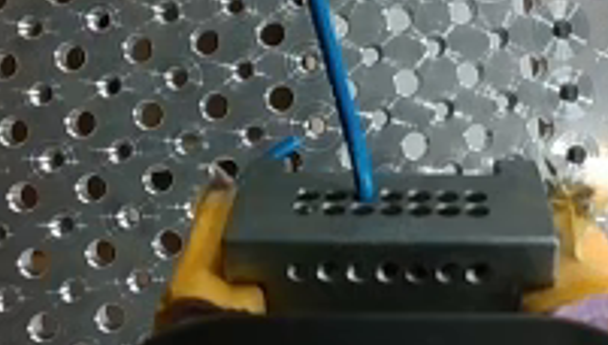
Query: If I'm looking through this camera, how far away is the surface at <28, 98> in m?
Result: 0.29
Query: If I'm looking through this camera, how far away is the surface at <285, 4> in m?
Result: 0.28
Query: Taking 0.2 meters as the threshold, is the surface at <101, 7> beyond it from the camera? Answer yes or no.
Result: Yes
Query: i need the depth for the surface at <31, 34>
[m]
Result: 0.29
